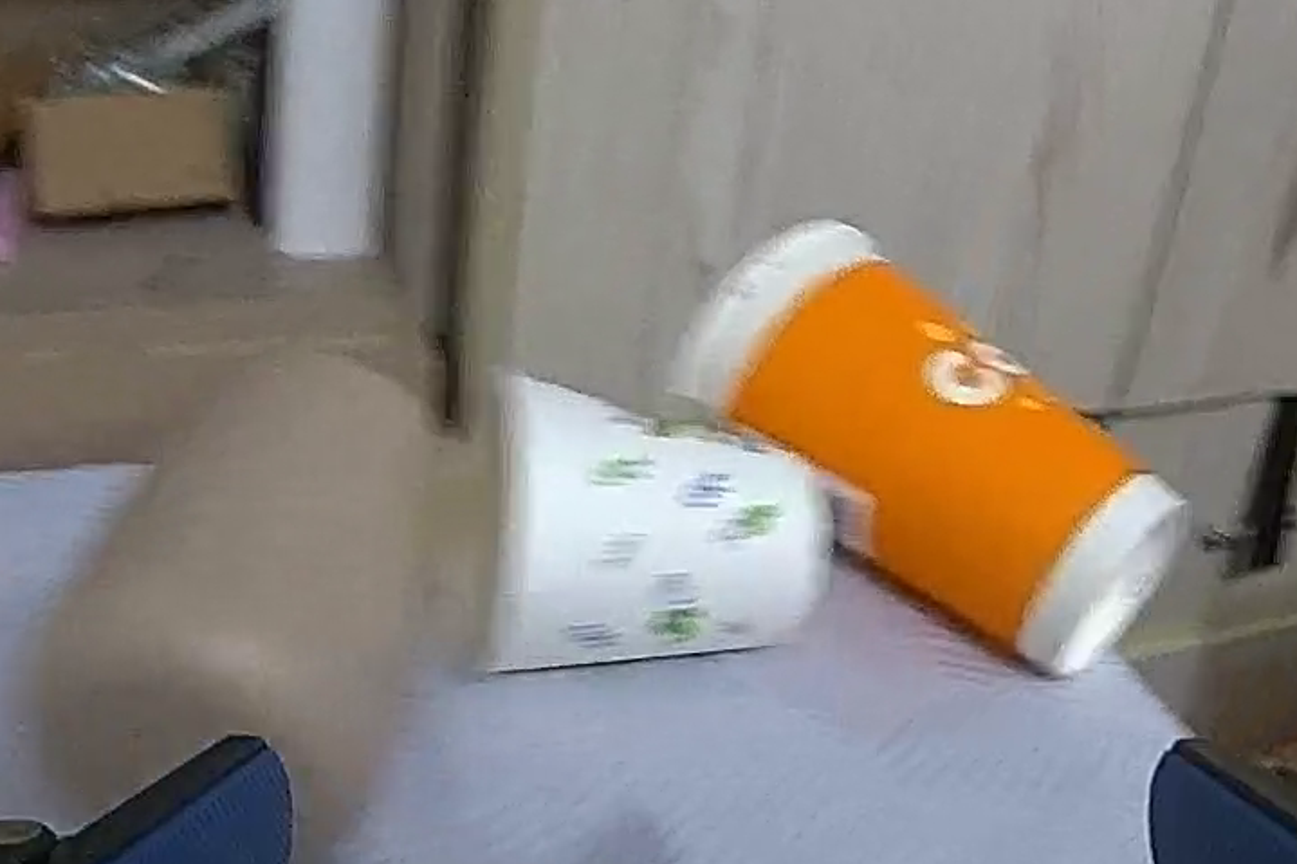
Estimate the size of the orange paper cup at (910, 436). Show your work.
Physical span ≈ 15.3 cm
Edges: (723, 284), (1133, 617)
Span in the image = √((1133 − 723)² + (617 − 284)²) = 528 px
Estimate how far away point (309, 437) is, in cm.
27.6
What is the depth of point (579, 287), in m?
0.639
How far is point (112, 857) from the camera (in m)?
0.099
